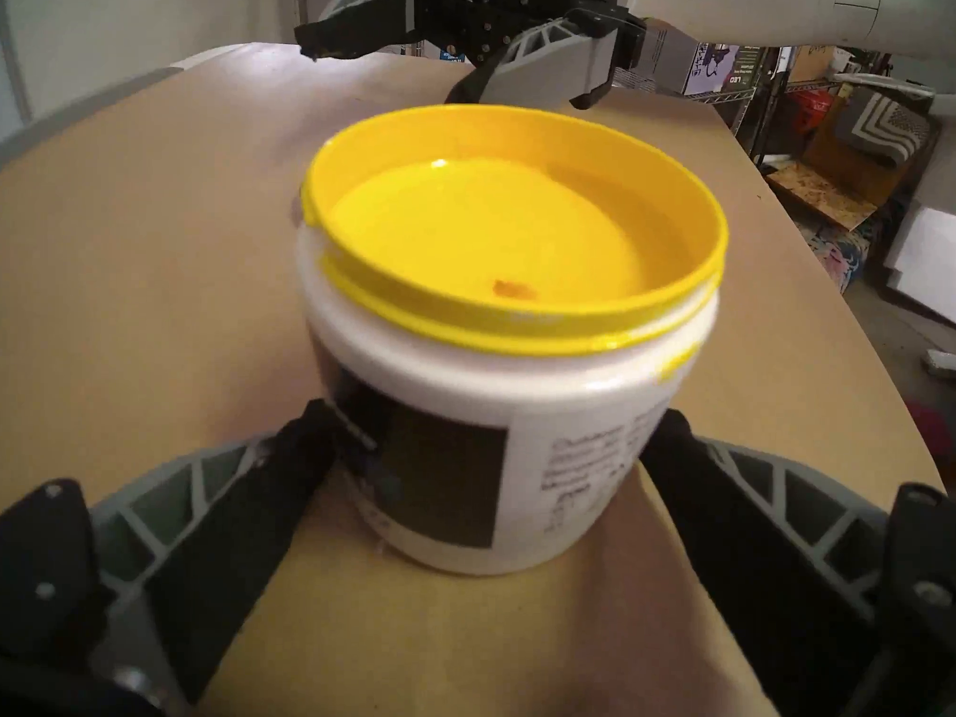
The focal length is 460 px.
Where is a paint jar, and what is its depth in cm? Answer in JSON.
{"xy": [493, 345], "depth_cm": 5.5}
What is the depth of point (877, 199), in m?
1.58
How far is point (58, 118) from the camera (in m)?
0.24
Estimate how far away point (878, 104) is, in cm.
146.0
